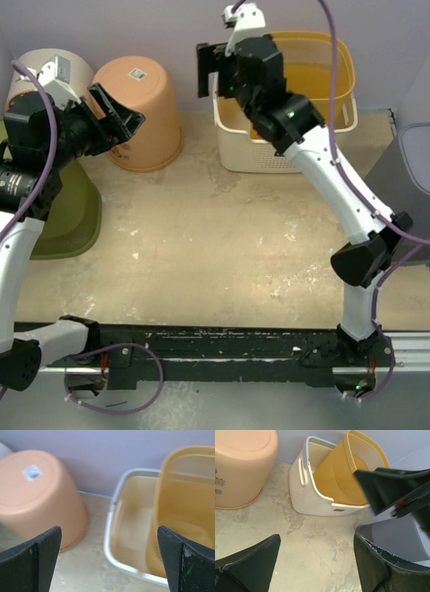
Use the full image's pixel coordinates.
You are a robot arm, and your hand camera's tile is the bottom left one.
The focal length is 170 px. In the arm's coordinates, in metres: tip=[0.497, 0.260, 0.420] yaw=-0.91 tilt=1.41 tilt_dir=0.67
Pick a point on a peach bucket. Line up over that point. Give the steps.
Peach bucket: pixel (29, 493)
Spot straight below the gripper: (117, 582)
Gap right in the image ≈ -0.186 m
Gap up in the image ≈ 0.153 m
Image right, in the arm's axes = (cos(yaw), sin(yaw)) = (cos(-0.91), sin(-0.91)) = (0.614, -0.790)
Image up, in the arm's axes = (-sin(yaw), cos(yaw)) = (0.790, 0.614)
Move = gap right × image right + gap up × image up = -0.186 × (0.614, -0.790) + 0.153 × (0.790, 0.614) = (0.007, 0.241) m
Goal = tip + move = (0.497, 0.260) + (0.007, 0.241) = (0.504, 0.501) m
Length of the move = √(0.007² + 0.241²) = 0.241 m
Lined up to begin with (within 0.02 m)? 0.241 ≥ 0.02, so no
